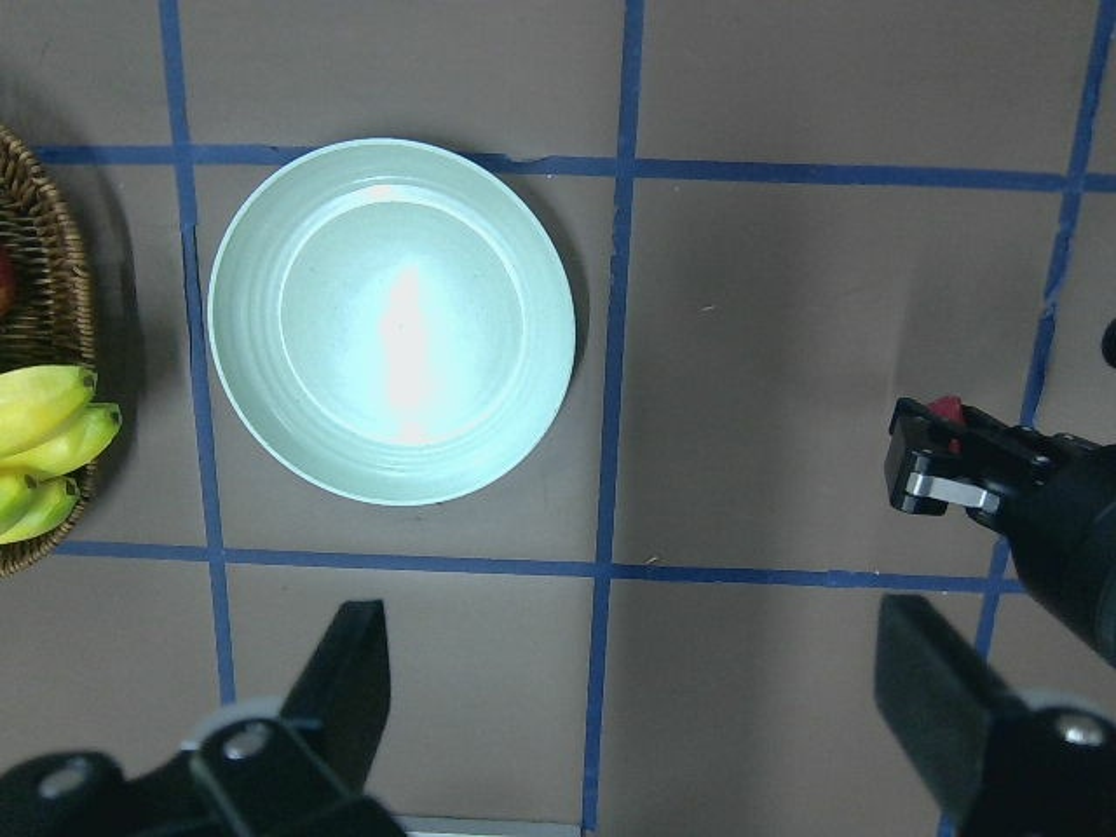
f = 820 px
what is distance of the plate to the camera
A: 67 centimeters
B: 45 centimeters
Answer: B
To pick up the plate, how wide is it across?
A: 31 centimeters
B: 19 centimeters
C: 83 centimeters
D: 51 centimeters
Answer: B
